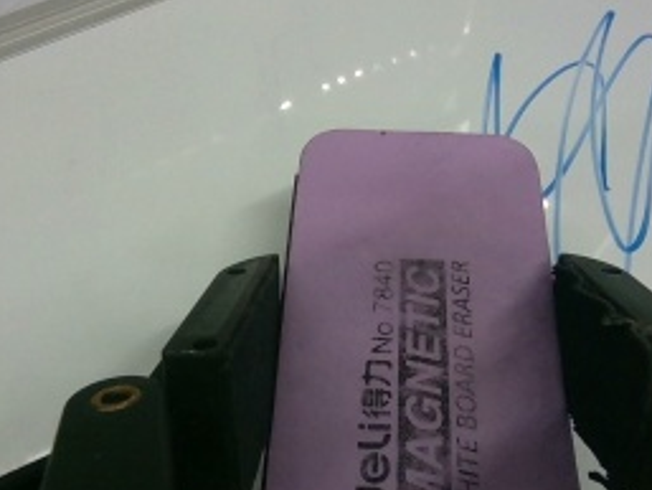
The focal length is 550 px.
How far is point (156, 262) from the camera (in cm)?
13.8
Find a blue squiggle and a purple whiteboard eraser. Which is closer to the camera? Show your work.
Blue squiggle: pixel (584, 69), depth: about 16.8 cm
Purple whiteboard eraser: pixel (422, 478), depth: about 7.7 cm
Depths: 7.7 < 16.8
Closer to the camera: purple whiteboard eraser
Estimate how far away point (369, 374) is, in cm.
8.4
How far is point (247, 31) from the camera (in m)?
0.175
